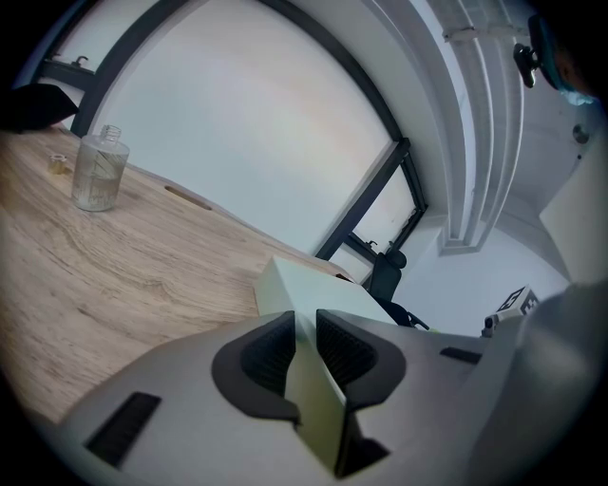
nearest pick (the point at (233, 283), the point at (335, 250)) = the point at (233, 283)
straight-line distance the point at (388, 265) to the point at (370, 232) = 31.8 centimetres
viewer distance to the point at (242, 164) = 60.7 centimetres
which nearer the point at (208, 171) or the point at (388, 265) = the point at (208, 171)
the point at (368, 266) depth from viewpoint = 140.7 centimetres
